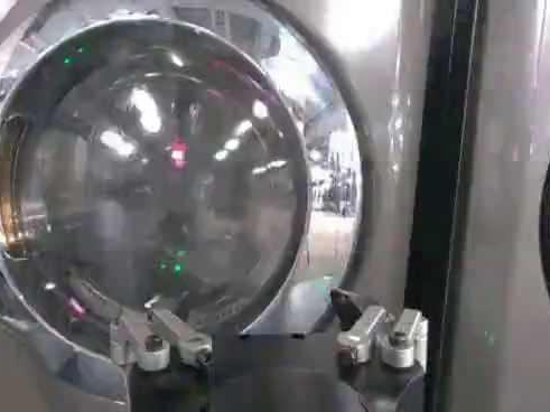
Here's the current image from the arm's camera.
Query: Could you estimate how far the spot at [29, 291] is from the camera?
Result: approximately 484 millimeters
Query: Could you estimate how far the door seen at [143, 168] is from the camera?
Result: approximately 532 millimeters
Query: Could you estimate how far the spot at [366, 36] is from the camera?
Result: approximately 494 millimeters
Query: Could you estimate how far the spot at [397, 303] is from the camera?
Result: approximately 524 millimeters
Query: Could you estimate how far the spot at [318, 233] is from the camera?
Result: approximately 477 millimeters
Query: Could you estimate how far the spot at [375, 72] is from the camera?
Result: approximately 497 millimeters
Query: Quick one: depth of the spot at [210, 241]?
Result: approximately 535 millimeters
